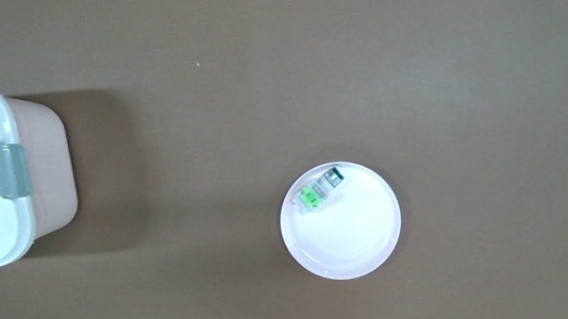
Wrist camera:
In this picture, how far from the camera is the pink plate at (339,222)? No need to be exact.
Estimated at 649 millimetres.
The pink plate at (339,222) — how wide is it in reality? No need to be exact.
Just about 187 millimetres.
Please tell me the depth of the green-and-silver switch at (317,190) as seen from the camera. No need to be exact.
The green-and-silver switch at (317,190) sits about 617 millimetres away.
